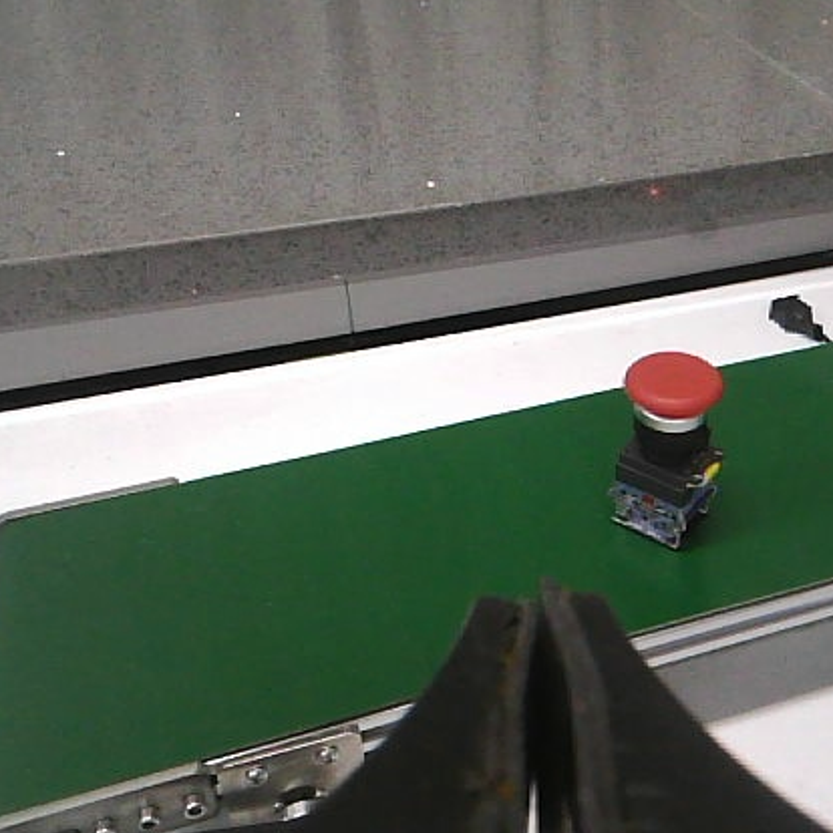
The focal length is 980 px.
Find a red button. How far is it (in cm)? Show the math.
Pixel: (671, 383)
Edge pixels: (624, 385), (723, 385)
Span in the image = 723 - 624 = 99 px
Physical span: about 3.6 cm
Depth = focal length * physical span / span in the image = 980 * 3.6 / 99 = 35.6 cm
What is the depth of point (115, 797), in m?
0.330
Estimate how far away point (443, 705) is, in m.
0.090
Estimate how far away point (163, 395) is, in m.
0.617
